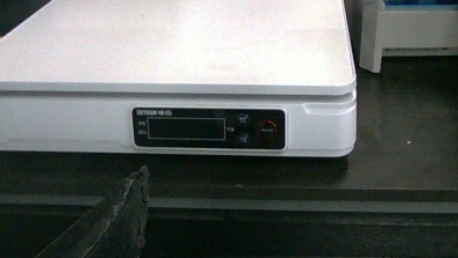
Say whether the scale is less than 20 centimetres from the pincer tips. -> No
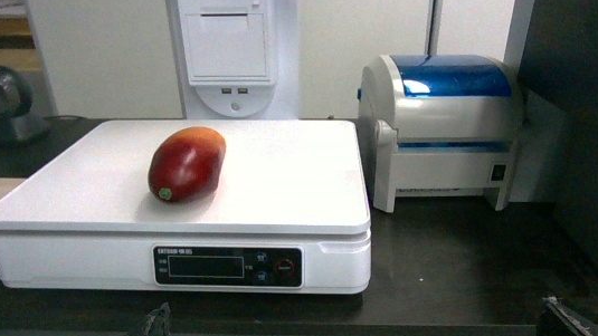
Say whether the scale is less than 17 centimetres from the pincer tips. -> No
